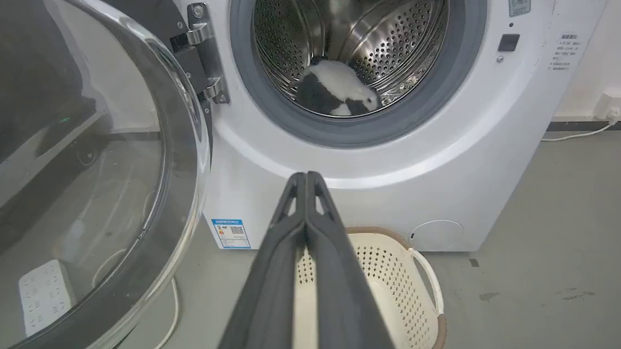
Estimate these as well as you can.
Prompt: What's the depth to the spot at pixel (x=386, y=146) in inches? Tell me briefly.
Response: It's roughly 18.1in from the lens.

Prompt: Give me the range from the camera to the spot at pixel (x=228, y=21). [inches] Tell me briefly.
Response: Somewhere near 13.6in.

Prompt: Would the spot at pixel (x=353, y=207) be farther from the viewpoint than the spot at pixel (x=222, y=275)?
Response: Nope.

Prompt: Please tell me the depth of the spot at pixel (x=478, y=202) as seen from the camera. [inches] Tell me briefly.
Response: I'd estimate 19.9in.

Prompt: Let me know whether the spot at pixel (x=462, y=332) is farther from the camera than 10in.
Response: Yep.

